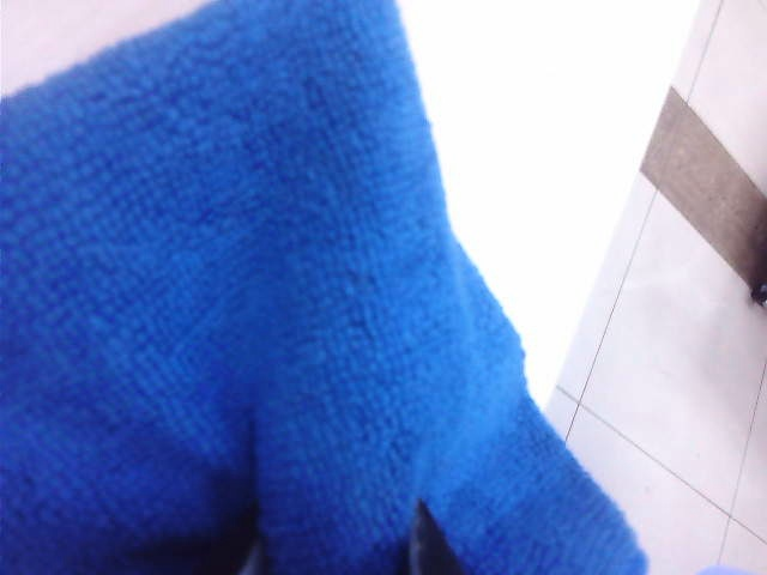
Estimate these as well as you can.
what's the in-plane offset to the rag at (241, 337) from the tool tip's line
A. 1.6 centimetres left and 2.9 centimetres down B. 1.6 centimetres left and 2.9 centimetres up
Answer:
B. 1.6 centimetres left and 2.9 centimetres up
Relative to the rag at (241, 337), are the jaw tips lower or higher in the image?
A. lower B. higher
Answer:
A. lower
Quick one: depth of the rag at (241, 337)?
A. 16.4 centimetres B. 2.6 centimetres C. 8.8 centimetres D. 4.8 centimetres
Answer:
C. 8.8 centimetres
